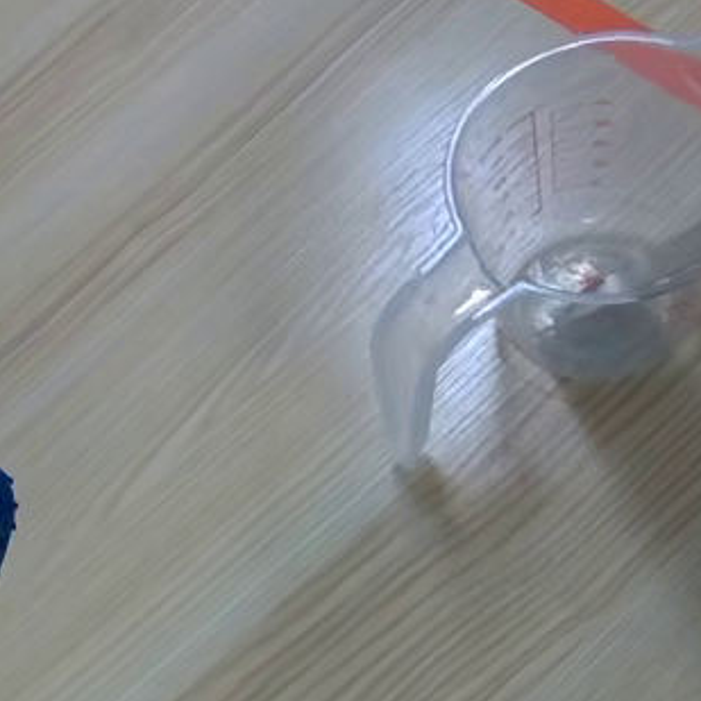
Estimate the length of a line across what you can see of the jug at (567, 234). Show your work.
Real size ≈ 11.0 cm
Edges: (504, 73), (623, 375)
Apparent size = √((623 − 504)² + (375 − 73)²) = 325 px
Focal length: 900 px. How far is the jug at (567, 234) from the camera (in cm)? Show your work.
Distance from the camera = focal length × real size / apparent size = 900 × 11.0 / 325 = 30.5 cm
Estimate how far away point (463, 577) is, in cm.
31.4
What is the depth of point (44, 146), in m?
0.446
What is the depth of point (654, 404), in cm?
31.7
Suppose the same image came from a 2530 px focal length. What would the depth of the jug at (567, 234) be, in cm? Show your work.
Distance from the camera = focal length × real size / apparent size = 2530 × 11.0 / 325 = 85.6 cm
